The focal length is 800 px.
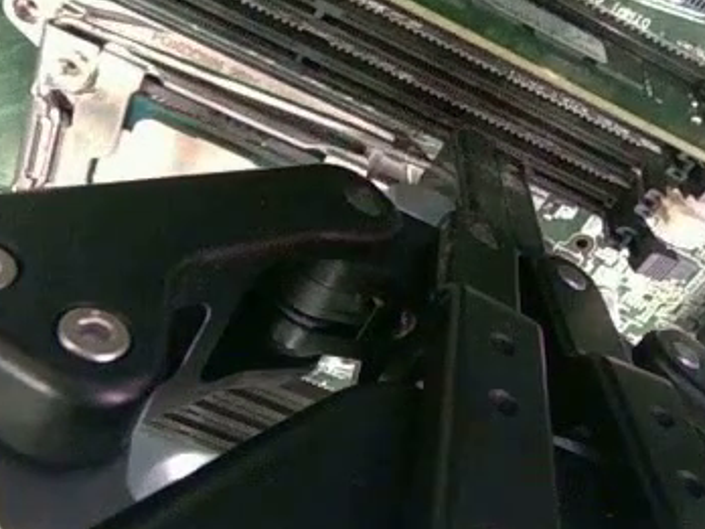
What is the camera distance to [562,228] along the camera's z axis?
7.01 inches

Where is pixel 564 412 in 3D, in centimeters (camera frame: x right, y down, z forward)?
(2.7, 1.9, 10.3)

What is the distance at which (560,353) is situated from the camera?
4.17 inches

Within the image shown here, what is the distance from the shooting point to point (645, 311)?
0.19m

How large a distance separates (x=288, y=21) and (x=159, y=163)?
43 mm

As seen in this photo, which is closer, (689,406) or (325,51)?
(689,406)

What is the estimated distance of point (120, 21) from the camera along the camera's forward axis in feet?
0.53

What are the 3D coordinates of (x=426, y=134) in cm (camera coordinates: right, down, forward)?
(1.6, -2.7, 16.7)

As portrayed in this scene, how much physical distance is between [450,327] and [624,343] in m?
0.04

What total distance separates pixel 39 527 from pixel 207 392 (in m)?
0.04

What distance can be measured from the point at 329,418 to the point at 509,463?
1.9 centimetres

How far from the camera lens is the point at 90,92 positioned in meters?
0.17

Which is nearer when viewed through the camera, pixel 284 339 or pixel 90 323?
pixel 90 323

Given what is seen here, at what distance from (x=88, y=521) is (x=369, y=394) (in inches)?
1.18

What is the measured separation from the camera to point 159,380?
75mm

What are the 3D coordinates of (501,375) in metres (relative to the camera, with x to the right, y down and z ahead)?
(0.016, 0.012, 0.086)

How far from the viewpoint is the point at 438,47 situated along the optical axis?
0.15m

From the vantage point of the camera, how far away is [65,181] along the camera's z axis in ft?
0.61

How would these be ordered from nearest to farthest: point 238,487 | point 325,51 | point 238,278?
point 238,487 → point 238,278 → point 325,51

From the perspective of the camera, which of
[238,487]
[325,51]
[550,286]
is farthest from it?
[325,51]

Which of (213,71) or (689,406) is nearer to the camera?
(689,406)

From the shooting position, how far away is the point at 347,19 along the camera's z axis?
5.97 inches

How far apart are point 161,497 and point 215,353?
3.6cm
